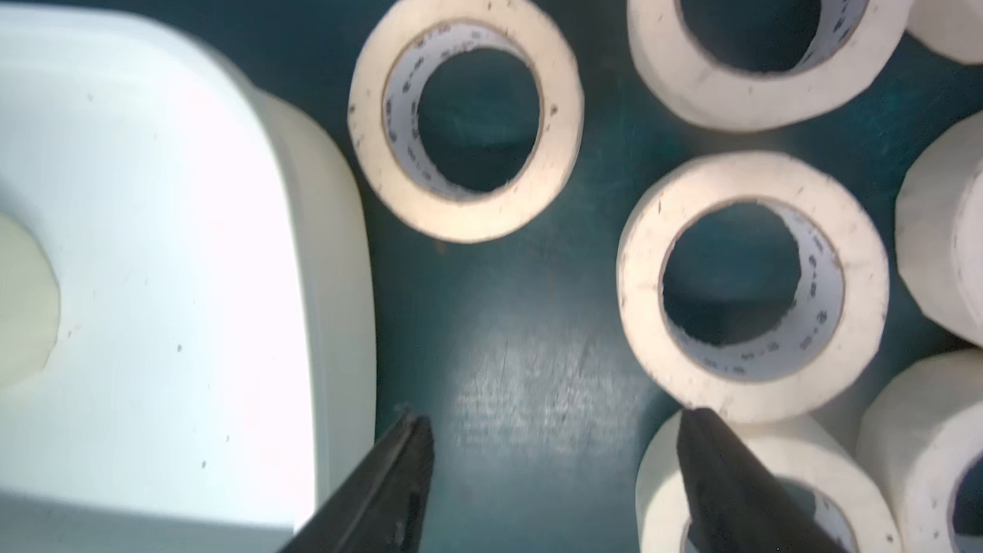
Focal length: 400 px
Where does the box seen at column 341, row 222 sit, left or right, with respect to the gripper?
=> Left
How far is it, along the gripper's heading, from the fingertips to the box seen at column 341, row 222?
=> 11.3 centimetres
